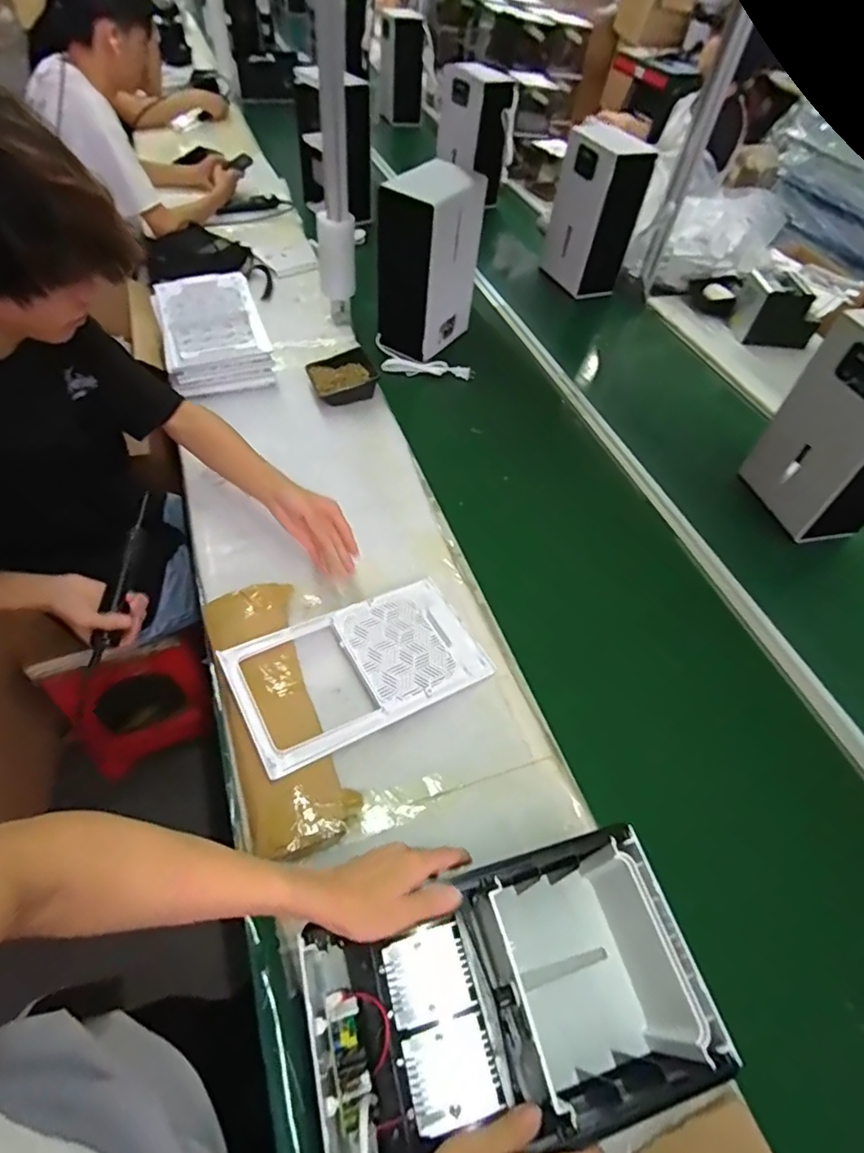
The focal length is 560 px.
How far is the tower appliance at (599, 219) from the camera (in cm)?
154.1
